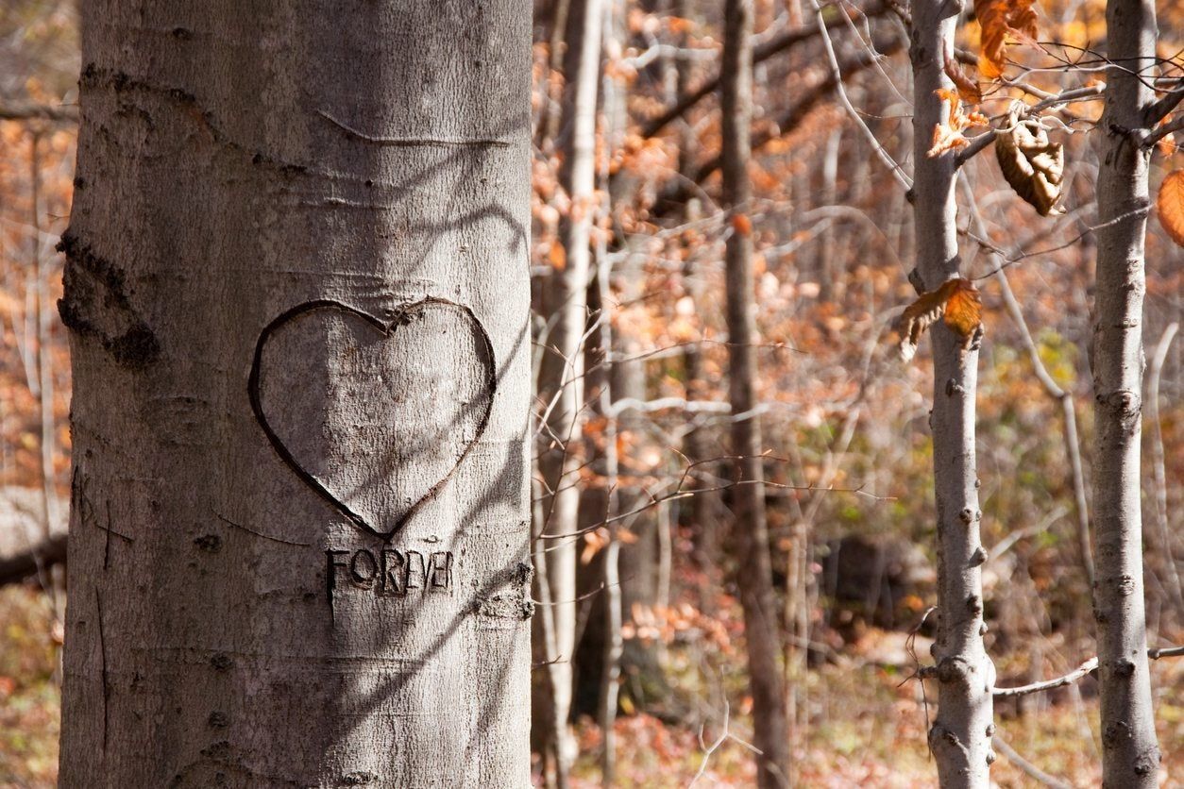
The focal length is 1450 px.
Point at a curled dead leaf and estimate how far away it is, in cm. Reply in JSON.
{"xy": [1030, 159], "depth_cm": 124.8}
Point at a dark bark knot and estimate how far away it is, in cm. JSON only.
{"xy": [103, 307], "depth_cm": 103.7}
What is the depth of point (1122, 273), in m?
1.317
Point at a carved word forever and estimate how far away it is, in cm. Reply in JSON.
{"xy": [388, 570], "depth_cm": 102.2}
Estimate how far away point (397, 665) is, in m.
1.021
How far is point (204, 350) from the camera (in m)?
1.018
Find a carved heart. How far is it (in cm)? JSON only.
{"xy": [373, 402], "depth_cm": 102.1}
